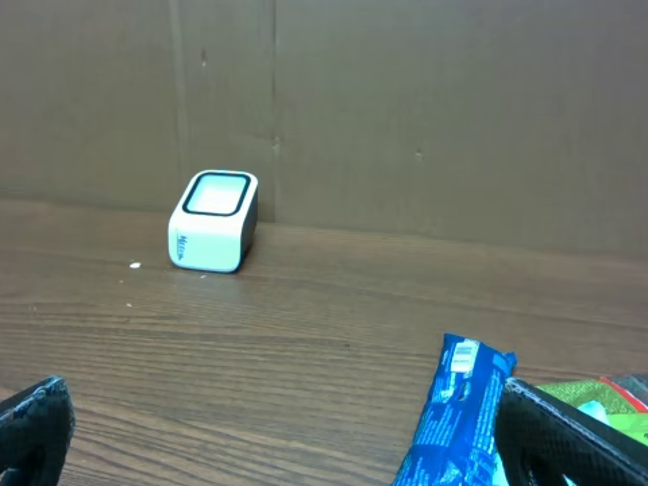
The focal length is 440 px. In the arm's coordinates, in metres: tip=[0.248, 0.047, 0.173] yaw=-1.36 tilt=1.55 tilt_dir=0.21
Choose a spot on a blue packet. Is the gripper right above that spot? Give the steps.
Blue packet: pixel (451, 452)
Going straight down, the gripper lands: below the picture
Gap right in the picture ≈ 0.101 m
Gap up in the picture ≈ 0.107 m
Picture right, in the arm's axes = (cos(yaw), sin(yaw)) = (cos(-1.36), sin(-1.36)) = (0.209, -0.978)
Picture up, in the arm's axes = (-sin(yaw), cos(yaw)) = (0.978, 0.209)
Move = gap right × picture right + gap up × picture up = 0.101 × (0.209, -0.978) + 0.107 × (0.978, 0.209) = (0.126, -0.076) m
New position = tip + move = (0.248, 0.047) + (0.126, -0.076) = (0.374, -0.029) m
Distance to move = √(0.126² + (-0.076)²) = 0.147 m
Lined up (within 0.02 m)? 0.147 ≥ 0.02, so no
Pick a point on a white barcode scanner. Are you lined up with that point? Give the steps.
White barcode scanner: pixel (213, 218)
Going straight down, the gripper lands: below the picture
Gap right in the picture ≈ -0.080 m
Gap up in the picture ≈ 0.395 m
Picture right, in the arm's axes = (cos(yaw), sin(yaw)) = (cos(-1.36), sin(-1.36)) = (0.209, -0.978)
Picture up, in the arm's axes = (-sin(yaw), cos(yaw)) = (0.978, 0.209)
Move = gap right × picture right + gap up × picture up = -0.080 × (0.209, -0.978) + 0.395 × (0.978, 0.209) = (0.370, 0.161) m
New position = tip + move = (0.248, 0.047) + (0.370, 0.161) = (0.618, 0.208) m
Distance to move = √(0.370² + 0.161²) = 0.404 m
Lined up (within 0.02 m)? 0.404 ≥ 0.02, so no
